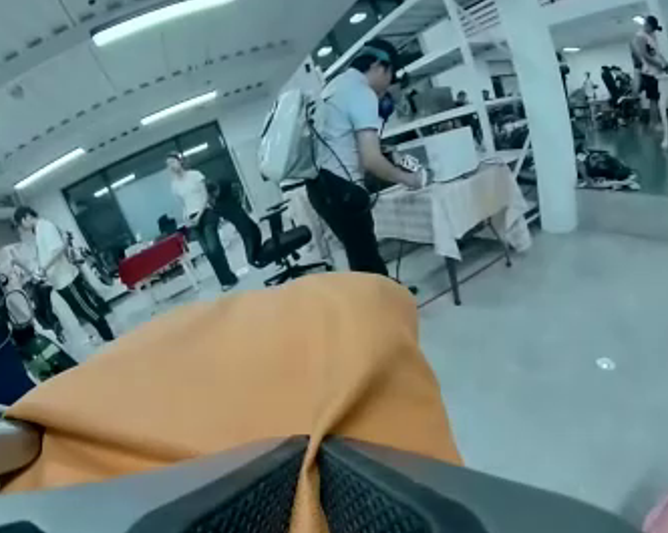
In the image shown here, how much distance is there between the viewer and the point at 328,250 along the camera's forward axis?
322.1cm

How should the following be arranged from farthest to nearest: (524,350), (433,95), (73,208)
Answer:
(73,208) → (433,95) → (524,350)

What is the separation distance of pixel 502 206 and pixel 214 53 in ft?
12.452

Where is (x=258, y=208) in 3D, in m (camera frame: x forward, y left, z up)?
(5.374, 1.355, 1.067)

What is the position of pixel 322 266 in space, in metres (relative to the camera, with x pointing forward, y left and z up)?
(2.756, 0.099, 0.001)

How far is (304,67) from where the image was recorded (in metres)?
5.741

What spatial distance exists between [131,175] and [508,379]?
5.820 m

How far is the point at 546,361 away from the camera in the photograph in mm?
1064

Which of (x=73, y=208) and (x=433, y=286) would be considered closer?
(x=433, y=286)

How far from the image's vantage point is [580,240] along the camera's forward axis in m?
1.797

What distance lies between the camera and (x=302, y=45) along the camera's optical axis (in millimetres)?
3920

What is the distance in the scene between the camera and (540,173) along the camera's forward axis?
194.6cm

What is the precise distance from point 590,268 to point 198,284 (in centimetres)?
400.5

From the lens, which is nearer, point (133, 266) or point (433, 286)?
point (433, 286)

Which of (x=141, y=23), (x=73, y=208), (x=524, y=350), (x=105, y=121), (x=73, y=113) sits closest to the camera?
(x=524, y=350)

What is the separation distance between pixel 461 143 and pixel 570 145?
1040 mm

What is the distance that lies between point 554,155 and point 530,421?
1.822m

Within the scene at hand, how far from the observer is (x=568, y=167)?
6.029ft

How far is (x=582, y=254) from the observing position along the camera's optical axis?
163.7 centimetres

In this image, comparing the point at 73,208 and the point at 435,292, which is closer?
the point at 435,292

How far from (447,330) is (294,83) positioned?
6.026 metres

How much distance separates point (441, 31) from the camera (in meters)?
6.323

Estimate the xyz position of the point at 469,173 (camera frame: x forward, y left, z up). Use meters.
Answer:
(1.544, -0.725, 0.498)
